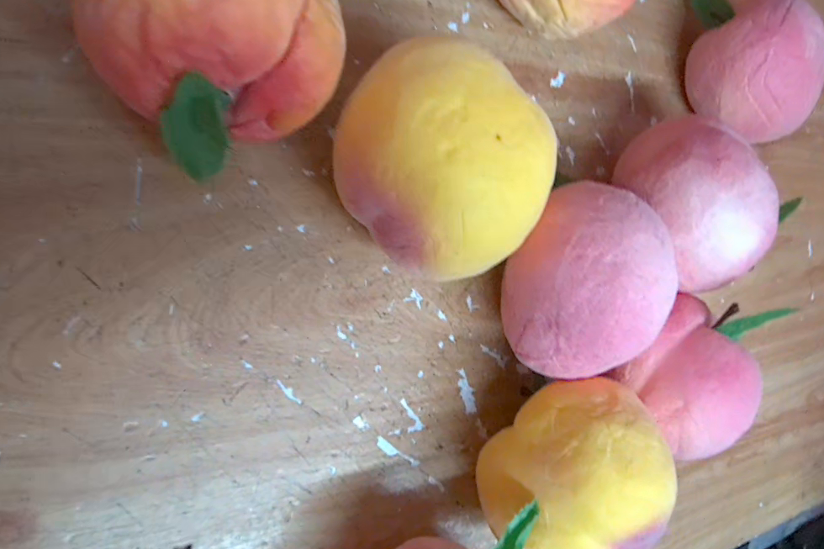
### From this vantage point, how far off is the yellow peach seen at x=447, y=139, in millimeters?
Approx. 175 mm.

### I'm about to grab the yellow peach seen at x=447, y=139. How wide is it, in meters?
Approx. 0.073 m.

